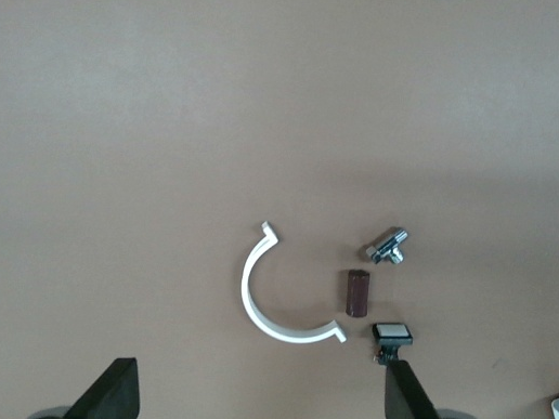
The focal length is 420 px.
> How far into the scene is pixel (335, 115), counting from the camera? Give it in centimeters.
54.1 cm.
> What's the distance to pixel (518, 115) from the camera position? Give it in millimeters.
546 mm.
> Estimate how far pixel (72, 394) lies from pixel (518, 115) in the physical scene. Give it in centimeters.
73.9 cm.
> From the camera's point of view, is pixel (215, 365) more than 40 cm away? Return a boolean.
True
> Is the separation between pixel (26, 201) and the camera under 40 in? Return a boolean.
True
